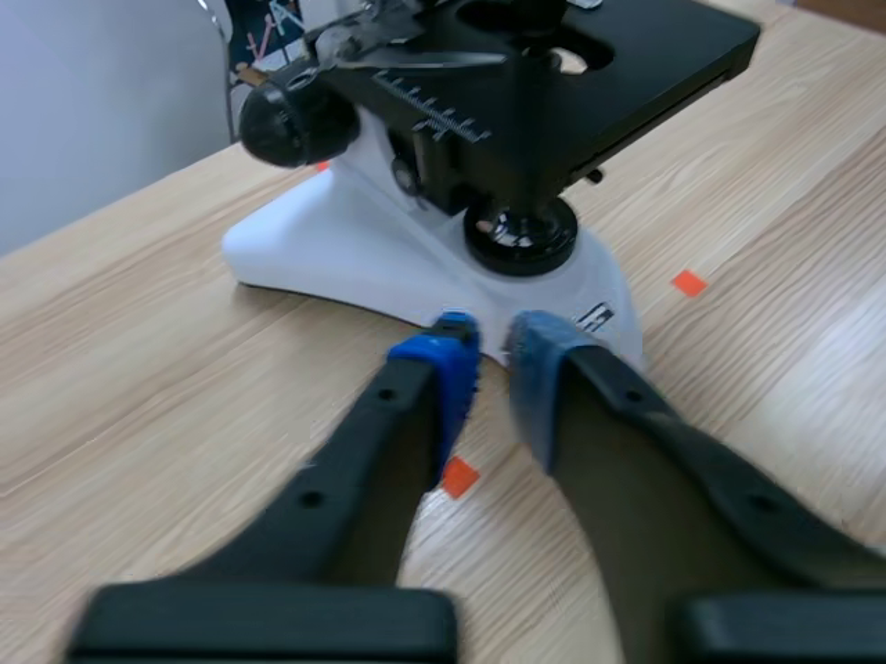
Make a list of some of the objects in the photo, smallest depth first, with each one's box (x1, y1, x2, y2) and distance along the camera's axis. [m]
- orange square sticker: [442, 456, 479, 499], 0.309 m
- orange square sticker: [673, 270, 707, 297], 0.381 m

